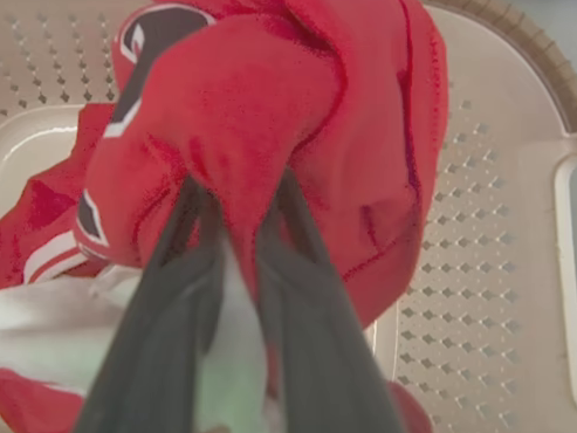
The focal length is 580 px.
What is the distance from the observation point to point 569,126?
0.807ft

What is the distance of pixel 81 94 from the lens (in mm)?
305

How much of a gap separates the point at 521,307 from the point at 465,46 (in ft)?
0.391

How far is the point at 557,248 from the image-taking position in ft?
0.843

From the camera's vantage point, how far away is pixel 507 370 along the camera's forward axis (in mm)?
276

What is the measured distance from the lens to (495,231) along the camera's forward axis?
0.289 meters

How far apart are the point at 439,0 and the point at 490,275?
13.5cm

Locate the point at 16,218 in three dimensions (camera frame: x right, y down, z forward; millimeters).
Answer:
(-132, 1, 276)

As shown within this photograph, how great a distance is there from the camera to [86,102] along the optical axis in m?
0.309

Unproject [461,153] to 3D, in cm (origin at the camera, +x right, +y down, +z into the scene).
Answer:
(8.7, -3.2, 29.9)

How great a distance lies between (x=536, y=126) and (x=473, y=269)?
8.1 cm

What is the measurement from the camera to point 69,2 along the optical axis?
0.228 metres

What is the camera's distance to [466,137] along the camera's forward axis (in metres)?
0.292

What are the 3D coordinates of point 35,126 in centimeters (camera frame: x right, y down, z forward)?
(-14.5, -5.1, 31.9)

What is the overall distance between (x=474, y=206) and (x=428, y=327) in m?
0.072

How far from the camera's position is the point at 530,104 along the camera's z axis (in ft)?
0.841
